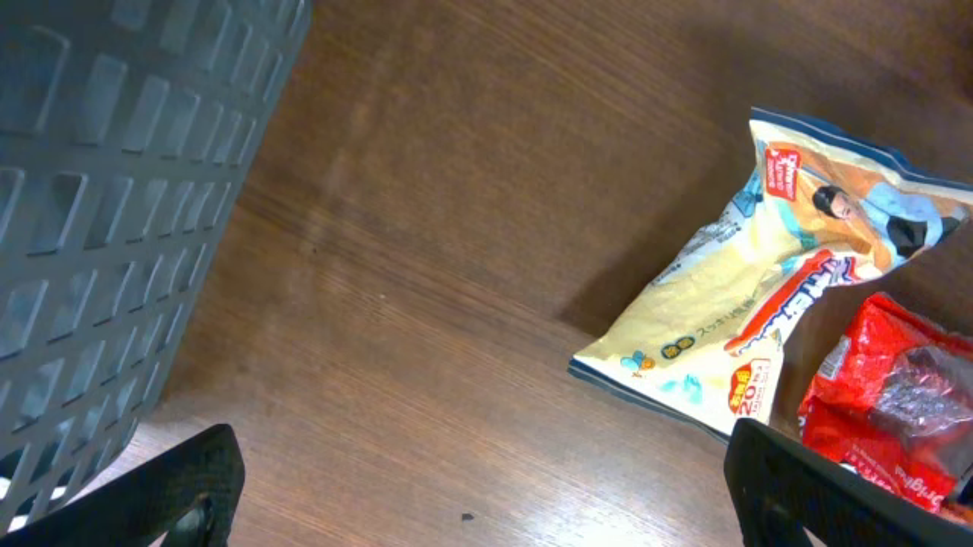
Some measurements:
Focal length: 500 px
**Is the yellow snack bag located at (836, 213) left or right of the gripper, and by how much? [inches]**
6.6 in to the right, more or less.

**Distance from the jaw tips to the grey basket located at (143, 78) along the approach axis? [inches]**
3.9 in or so.

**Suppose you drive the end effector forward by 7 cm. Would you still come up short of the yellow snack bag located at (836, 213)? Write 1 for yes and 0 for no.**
1

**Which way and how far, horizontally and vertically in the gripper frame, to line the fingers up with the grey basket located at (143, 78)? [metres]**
The gripper should go 0.110 m to the left and 0.060 m up.

